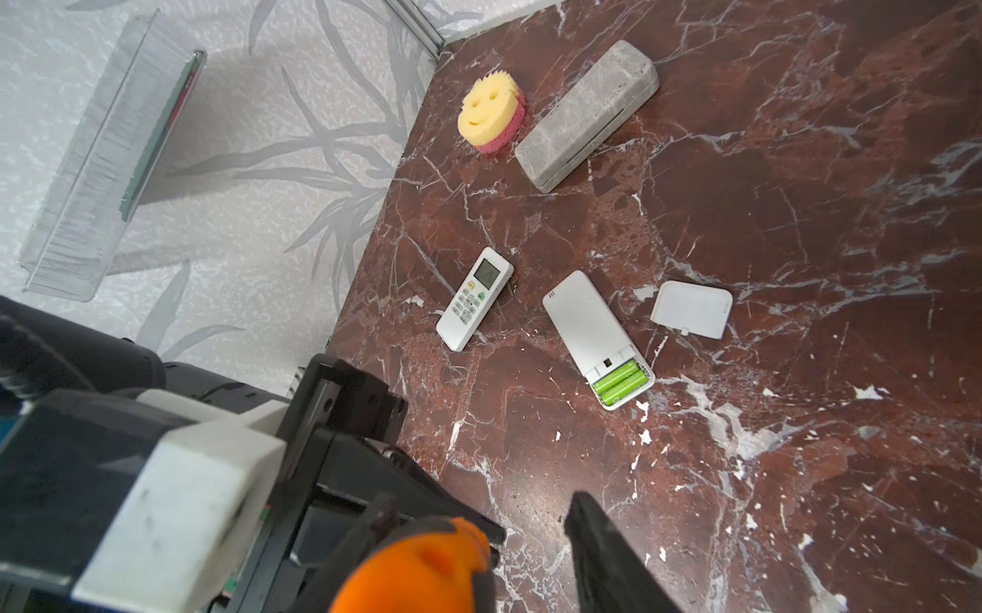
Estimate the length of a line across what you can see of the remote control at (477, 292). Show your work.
True span: about 13.0 cm
Opposite edges: (446, 343), (501, 256)
Span in pixels = sqrt((501 - 446)^2 + (343 - 256)^2) = 103 px
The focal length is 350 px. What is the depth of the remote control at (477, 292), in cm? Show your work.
Distance from the camera = focal length * true span / span in pixels = 350 * 13.0 / 103 = 44.2 cm
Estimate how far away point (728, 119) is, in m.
0.32
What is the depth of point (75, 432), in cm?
7.0
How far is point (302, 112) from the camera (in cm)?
64.1
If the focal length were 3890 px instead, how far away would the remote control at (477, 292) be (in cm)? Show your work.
Distance from the camera = focal length * true span / span in pixels = 3890 * 13.0 / 103 = 491.0 cm
